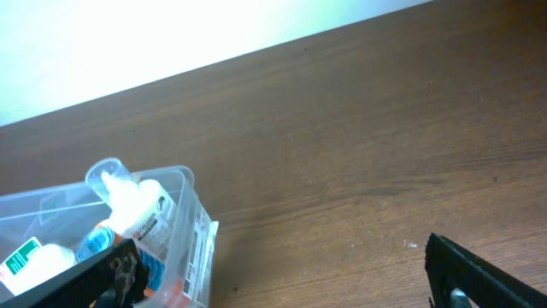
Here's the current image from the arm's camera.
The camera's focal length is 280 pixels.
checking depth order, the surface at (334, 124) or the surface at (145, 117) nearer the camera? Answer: surface at (334, 124)
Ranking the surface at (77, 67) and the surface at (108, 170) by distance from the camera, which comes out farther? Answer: surface at (77, 67)
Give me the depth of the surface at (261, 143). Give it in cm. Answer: 41.6
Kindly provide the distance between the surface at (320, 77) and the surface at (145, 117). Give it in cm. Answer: 33.9
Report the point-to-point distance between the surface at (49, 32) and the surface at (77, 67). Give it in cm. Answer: 7.5
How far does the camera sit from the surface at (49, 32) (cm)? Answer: 52.5
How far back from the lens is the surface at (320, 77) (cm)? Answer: 49.3
